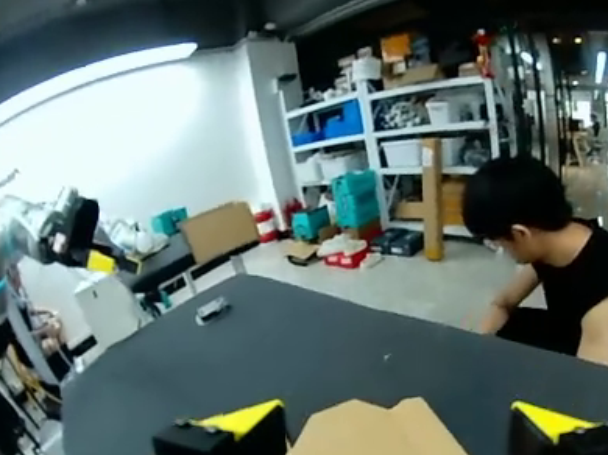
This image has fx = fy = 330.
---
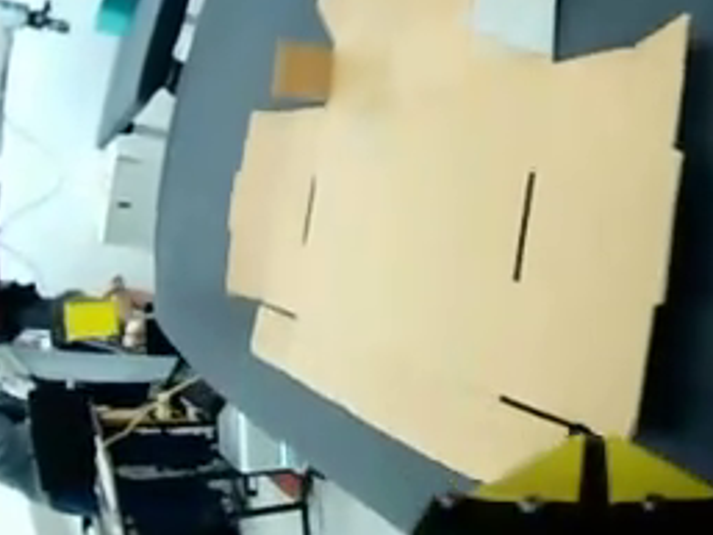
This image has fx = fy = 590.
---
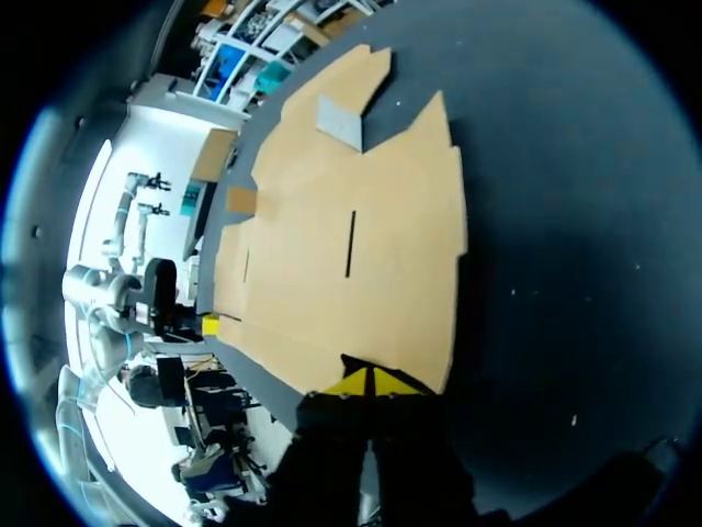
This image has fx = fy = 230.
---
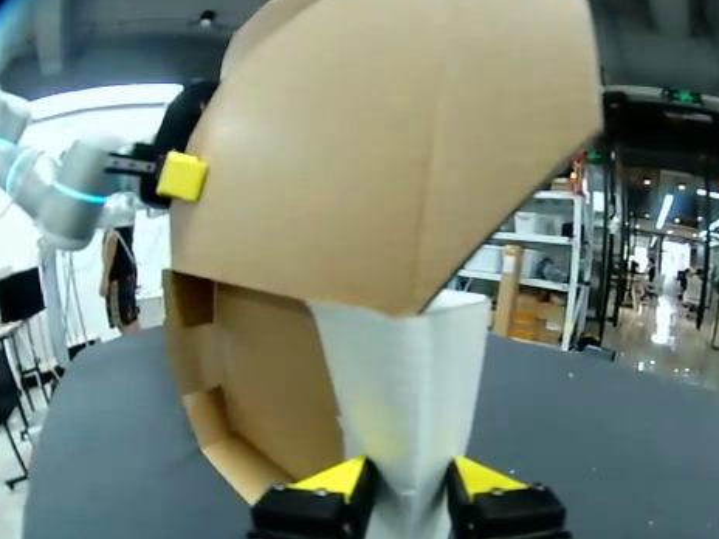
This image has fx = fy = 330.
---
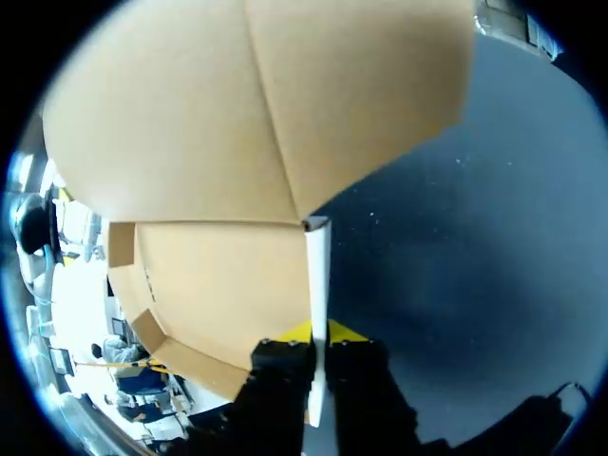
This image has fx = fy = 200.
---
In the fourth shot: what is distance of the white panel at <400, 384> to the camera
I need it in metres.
Roughly 0.08 meters.

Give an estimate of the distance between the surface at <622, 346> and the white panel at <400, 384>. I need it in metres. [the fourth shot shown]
My estimate is 3.76 meters.

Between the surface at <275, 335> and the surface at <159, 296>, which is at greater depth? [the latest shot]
Farther: the surface at <159, 296>

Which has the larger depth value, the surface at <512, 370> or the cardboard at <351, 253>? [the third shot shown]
The cardboard at <351, 253> is deeper.

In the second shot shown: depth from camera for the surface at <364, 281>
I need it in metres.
Looks like 0.32 meters.

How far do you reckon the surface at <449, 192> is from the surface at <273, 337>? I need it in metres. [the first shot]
Around 2.34 meters, point to point.

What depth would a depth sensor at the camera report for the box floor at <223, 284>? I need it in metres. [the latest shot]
Maybe 0.13 meters.

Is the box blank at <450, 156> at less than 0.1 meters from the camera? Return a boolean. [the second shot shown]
False

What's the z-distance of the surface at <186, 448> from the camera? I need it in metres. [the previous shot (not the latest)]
0.21 meters.

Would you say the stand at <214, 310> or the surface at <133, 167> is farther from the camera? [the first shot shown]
The surface at <133, 167> lies farther out.

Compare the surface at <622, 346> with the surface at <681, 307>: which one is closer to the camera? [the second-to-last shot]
The nearer one is the surface at <622, 346>.

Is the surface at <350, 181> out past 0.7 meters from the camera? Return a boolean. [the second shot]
False

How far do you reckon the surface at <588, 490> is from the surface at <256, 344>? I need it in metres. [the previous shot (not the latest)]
Around 0.24 meters.

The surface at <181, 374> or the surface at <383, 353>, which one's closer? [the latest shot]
The surface at <383, 353> is nearer.

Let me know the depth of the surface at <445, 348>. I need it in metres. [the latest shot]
About 0.11 meters.

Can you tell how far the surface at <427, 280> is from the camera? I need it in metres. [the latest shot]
It's 0.13 meters away.

